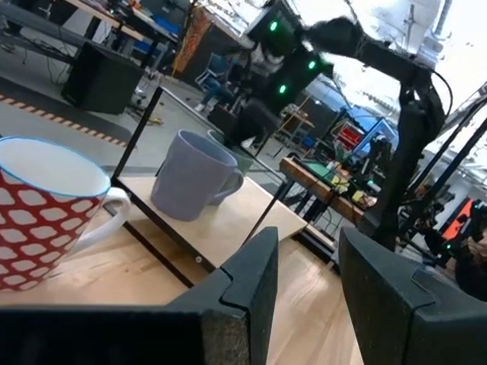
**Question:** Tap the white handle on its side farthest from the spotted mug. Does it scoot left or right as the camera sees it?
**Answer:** Left.

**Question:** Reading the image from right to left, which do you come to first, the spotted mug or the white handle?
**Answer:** The white handle.

